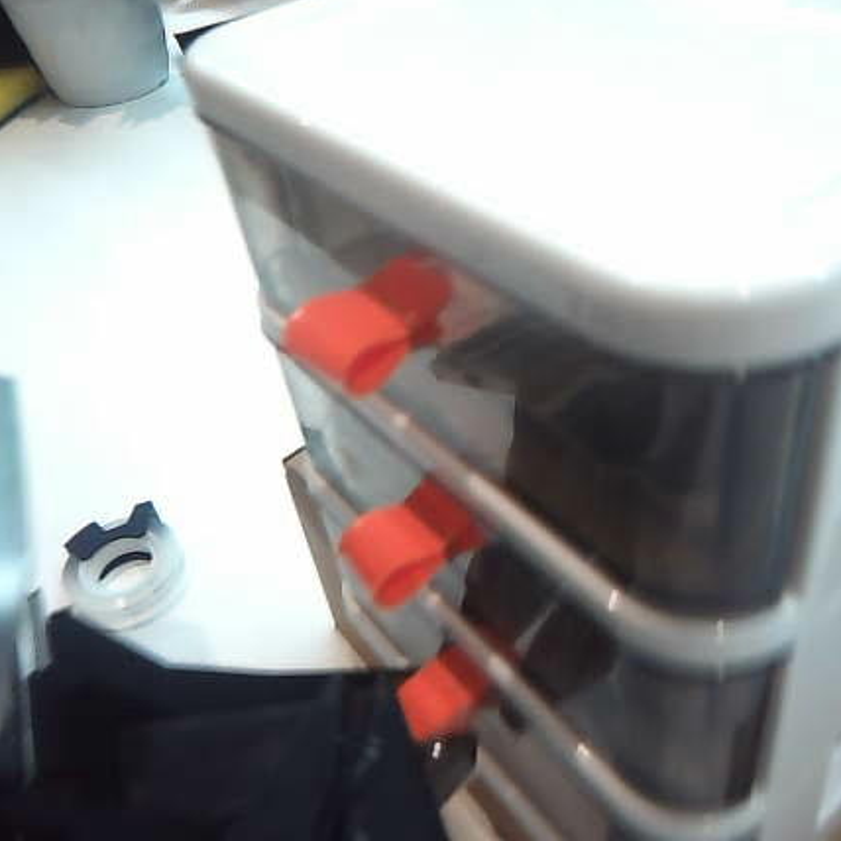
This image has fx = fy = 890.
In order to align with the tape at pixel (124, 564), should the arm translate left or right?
Left
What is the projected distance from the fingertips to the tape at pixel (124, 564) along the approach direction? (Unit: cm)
23 centimeters
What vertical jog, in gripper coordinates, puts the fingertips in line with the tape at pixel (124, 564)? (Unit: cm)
20 centimeters down
